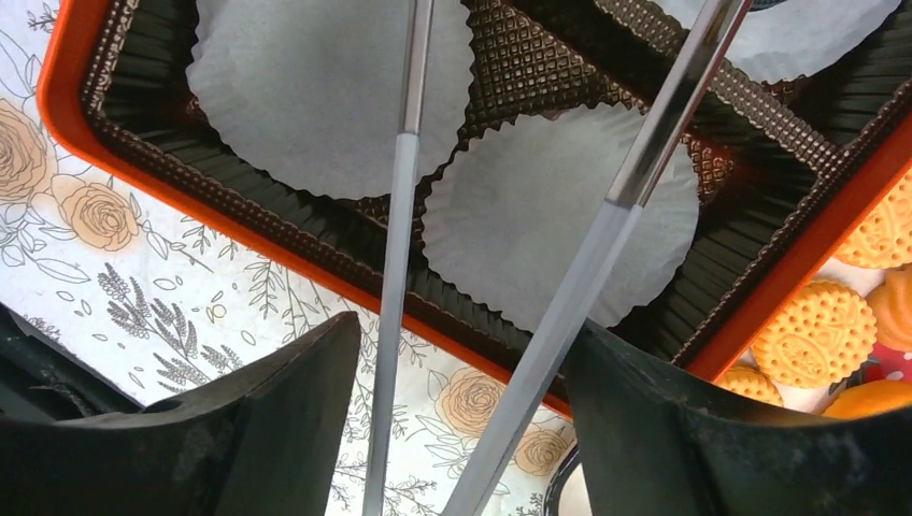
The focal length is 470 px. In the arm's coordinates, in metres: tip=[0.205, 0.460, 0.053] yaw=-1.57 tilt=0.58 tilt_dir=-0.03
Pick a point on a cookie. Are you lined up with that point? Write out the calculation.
Cookie: pixel (812, 346)
Where the gripper would land: (457, 320)
Gap right in the picture ≈ 0.146 m
Gap up in the picture ≈ -0.028 m
Picture right, in the arm's axes = (cos(yaw), sin(yaw)) = (cos(-1.57), sin(-1.57)) = (0.001, -1.000)
Picture up, in the arm's axes = (-sin(yaw), cos(yaw)) = (1.000, 0.001)
Move = gap right × picture right + gap up × picture up = 0.146 × (0.001, -1.000) + (-0.028) × (1.000, 0.001) = (-0.028, -0.146) m
New position = tip + move = (0.205, 0.460) + (-0.028, -0.146) = (0.177, 0.314) m
Length of the move = √((-0.028)² + (-0.146)²) = 0.149 m
Lined up (within 0.02 m)? 0.149 ≥ 0.02, so no
